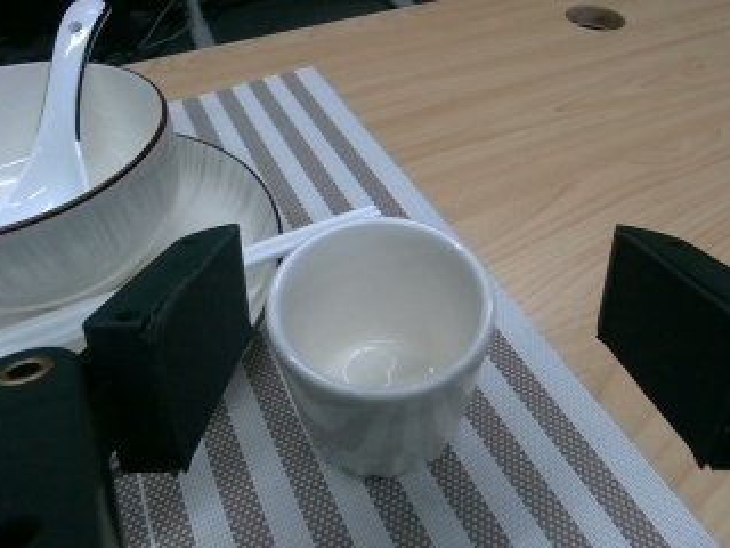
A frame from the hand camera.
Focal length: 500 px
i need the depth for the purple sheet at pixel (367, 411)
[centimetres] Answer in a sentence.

I can't find the purple sheet in this picture.

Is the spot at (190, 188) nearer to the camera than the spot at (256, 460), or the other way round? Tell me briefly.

Going with the spot at (256, 460).

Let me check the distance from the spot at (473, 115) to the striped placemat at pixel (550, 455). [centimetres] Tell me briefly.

About 22.1 centimeters apart.

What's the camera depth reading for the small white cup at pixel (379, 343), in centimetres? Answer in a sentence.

The depth is 20.6 centimeters.

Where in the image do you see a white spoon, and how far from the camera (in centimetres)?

(53, 113), 21.4 centimeters

